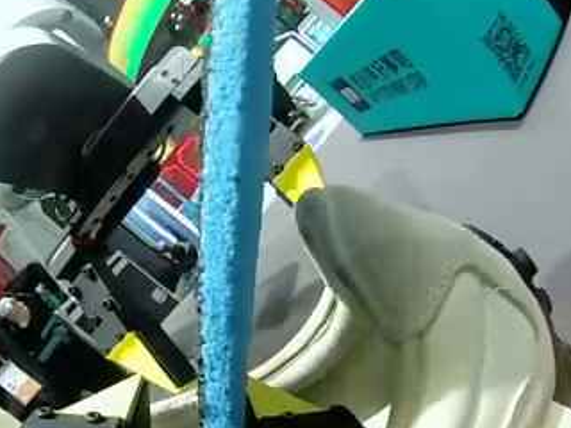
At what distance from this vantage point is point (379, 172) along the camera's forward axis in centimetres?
43.5

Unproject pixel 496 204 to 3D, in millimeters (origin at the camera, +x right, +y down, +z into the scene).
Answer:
(137, -8, 215)

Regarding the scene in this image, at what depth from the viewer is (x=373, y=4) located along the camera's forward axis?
26.7 centimetres

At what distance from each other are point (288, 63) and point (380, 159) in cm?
764.2

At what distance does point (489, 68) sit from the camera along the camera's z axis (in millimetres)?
236

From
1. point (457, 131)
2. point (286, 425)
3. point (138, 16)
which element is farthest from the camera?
point (138, 16)

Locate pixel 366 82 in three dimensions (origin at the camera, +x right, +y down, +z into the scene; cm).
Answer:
(9.9, -14.9, 41.3)

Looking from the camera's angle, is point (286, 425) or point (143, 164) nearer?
point (286, 425)

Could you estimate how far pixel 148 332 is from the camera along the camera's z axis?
152 millimetres

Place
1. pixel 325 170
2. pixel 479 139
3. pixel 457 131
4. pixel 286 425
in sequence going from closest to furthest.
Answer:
1. pixel 286 425
2. pixel 479 139
3. pixel 457 131
4. pixel 325 170

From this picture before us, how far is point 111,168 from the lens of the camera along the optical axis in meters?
0.162

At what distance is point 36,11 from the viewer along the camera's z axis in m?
0.164

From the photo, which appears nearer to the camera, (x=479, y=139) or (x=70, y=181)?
(x=70, y=181)

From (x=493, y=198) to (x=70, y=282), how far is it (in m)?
0.256

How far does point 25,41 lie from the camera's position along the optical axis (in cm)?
10.8

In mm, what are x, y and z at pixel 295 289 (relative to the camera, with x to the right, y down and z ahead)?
(11, 78, 390)

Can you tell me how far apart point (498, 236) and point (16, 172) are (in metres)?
0.251

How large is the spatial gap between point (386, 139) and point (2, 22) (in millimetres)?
443

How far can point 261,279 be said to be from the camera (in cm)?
51.2

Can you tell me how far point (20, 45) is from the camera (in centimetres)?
10.4

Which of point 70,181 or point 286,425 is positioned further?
point 70,181

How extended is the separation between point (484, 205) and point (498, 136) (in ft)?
0.244

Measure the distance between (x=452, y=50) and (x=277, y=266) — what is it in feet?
1.112
